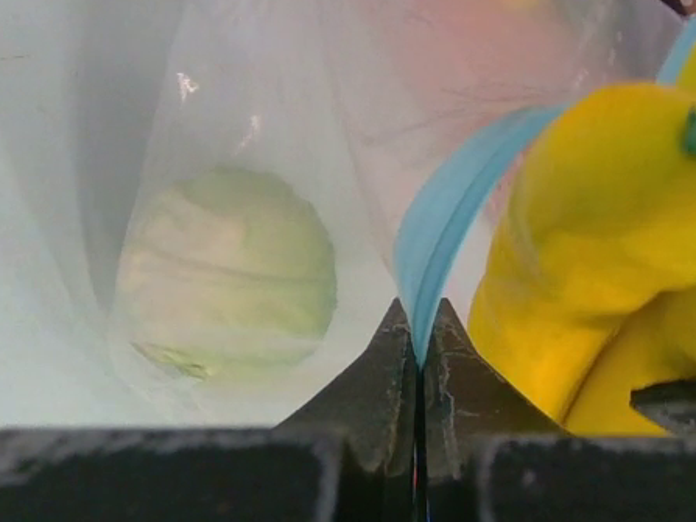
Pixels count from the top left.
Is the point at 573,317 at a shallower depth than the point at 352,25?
Yes
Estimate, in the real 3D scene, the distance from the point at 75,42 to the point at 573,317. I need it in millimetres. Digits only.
306
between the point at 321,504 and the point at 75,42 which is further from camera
point at 75,42
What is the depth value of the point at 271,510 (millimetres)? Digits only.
33
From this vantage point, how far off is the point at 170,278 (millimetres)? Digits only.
348
